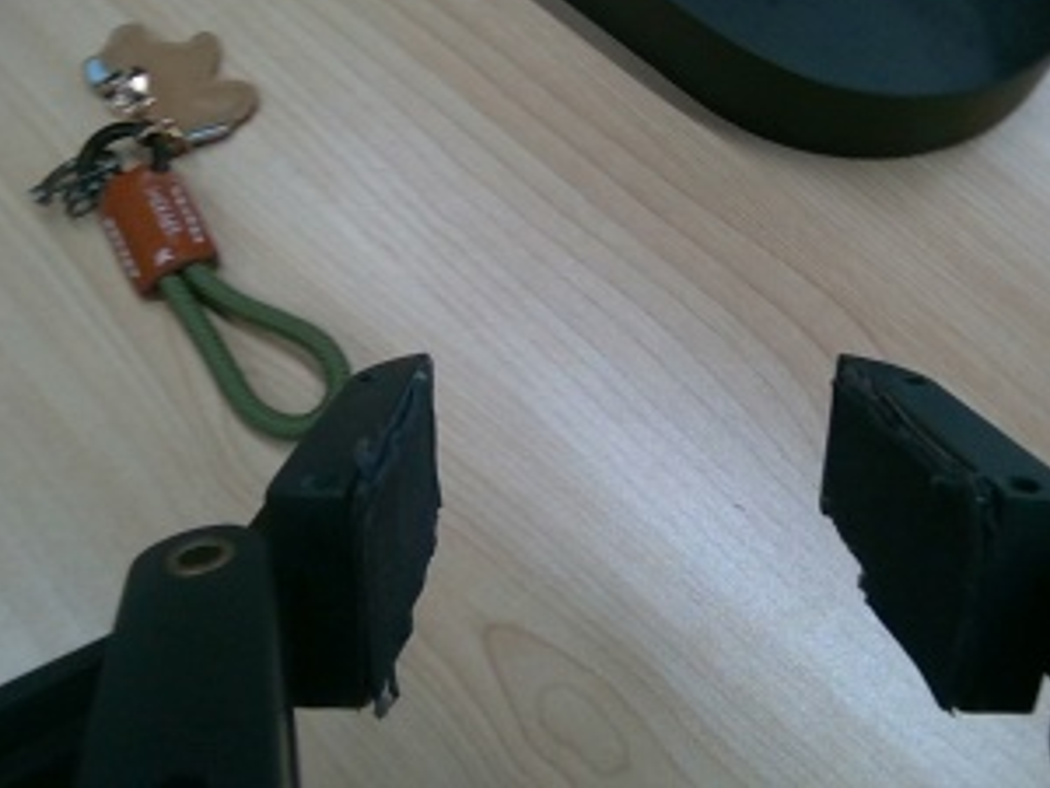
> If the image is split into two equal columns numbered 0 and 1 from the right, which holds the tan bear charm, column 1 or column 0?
column 1
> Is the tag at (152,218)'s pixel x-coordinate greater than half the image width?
no
